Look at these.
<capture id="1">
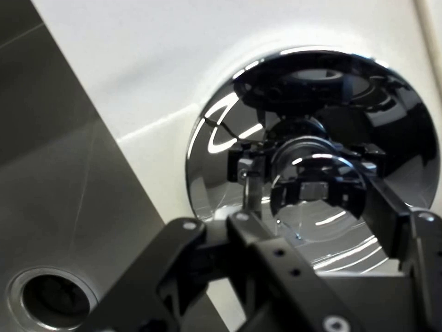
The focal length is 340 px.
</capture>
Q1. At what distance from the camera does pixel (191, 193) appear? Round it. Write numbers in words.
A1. Eighteen centimetres

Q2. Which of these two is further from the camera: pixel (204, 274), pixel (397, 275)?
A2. Pixel (204, 274)

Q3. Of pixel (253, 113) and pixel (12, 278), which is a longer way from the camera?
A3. Pixel (12, 278)

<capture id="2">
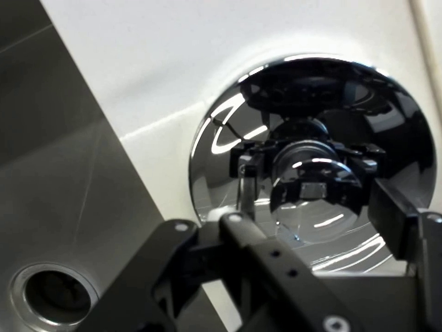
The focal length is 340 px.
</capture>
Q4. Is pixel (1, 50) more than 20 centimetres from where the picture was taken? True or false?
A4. True

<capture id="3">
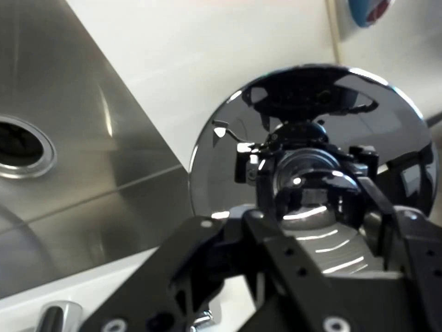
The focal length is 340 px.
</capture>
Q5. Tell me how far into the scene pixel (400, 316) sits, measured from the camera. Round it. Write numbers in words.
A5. Eight centimetres

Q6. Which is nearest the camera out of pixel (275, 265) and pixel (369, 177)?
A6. Pixel (275, 265)

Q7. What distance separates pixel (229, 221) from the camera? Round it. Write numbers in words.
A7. Thirteen centimetres

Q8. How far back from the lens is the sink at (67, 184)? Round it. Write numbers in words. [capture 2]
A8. Forty centimetres

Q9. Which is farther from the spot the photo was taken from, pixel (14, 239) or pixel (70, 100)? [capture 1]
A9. Pixel (14, 239)

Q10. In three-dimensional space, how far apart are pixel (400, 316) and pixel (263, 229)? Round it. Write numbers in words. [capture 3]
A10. Five centimetres

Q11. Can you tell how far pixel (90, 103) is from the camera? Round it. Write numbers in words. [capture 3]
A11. Forty-seven centimetres

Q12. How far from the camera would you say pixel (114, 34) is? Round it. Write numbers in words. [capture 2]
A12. Eighteen centimetres

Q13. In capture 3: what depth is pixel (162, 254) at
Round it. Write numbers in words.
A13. Ten centimetres

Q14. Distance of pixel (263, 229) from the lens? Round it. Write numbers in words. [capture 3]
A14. Eleven centimetres

